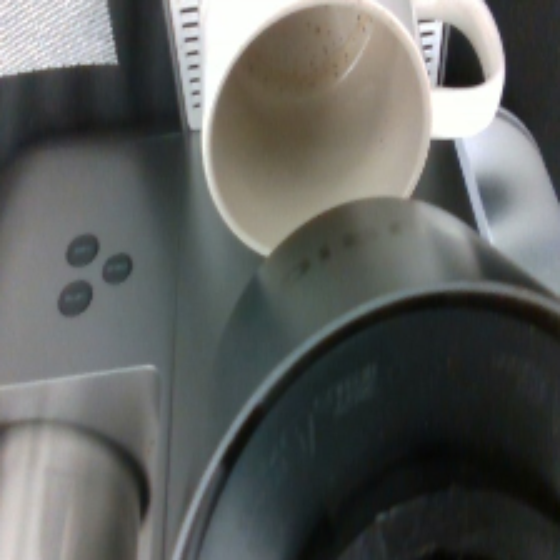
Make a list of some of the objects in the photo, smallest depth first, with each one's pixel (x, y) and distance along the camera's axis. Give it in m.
- stainless steel cylinder: [66, 493]; 0.288 m
- gray coffee machine: [121, 276]; 0.306 m
- white mug: [313, 106]; 0.330 m

